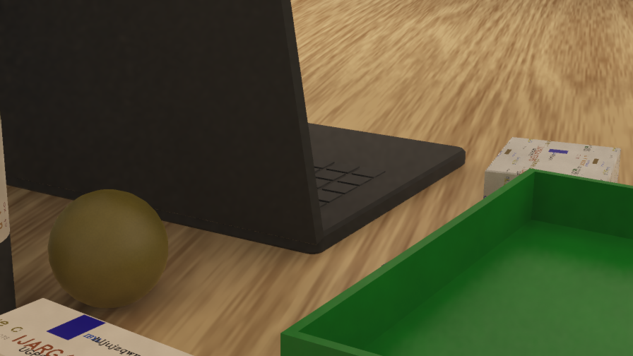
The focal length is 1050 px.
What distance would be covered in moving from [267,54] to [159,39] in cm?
6.8

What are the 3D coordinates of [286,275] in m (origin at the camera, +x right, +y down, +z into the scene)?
(-0.016, 0.051, 0.549)

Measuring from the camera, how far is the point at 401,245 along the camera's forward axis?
1.943 feet

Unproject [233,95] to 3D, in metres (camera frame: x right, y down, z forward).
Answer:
(-0.043, -0.043, 0.546)

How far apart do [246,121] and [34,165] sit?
18.1 cm

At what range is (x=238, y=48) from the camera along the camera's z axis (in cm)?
52.8

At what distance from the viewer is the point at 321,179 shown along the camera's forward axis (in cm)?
66.4

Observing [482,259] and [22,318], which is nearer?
[22,318]

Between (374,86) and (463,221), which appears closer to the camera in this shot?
(463,221)

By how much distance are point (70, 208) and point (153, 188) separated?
125 mm

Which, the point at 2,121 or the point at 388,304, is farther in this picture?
the point at 2,121

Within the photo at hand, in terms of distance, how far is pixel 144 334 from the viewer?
0.481 meters

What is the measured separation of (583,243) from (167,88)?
9.68 inches

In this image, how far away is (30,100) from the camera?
632 millimetres

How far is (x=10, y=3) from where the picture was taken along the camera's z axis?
1.960 feet

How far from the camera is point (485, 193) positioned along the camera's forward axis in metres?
0.647

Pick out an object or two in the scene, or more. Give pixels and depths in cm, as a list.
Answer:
- laptop (193, 120): 57.0 cm
- ball (108, 248): 47.7 cm

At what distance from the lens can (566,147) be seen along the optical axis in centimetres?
69.3
